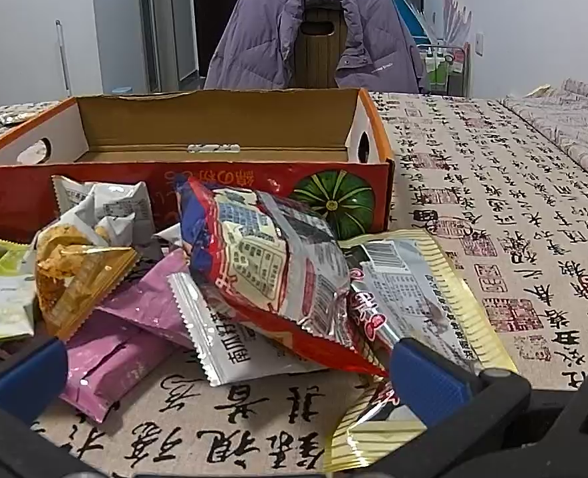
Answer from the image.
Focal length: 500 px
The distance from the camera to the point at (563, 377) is 0.7 ft.
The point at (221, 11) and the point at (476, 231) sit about 15.5 ft from each other.
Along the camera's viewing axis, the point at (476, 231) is 1.2 ft out.
